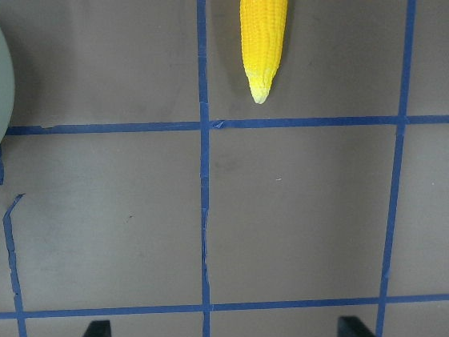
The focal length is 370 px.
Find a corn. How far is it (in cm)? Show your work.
Location: (262, 16)
Opposite edges: (242, 52), (281, 52)
Size in pixels = 281 - 242 = 39 px
True size ≈ 4.1 cm
Distance = focal length * true size / size in pixels = 370 * 4.1 / 39 = 38.9 cm
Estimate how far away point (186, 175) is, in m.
0.449
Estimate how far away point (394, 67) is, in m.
0.426
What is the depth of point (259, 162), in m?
0.448
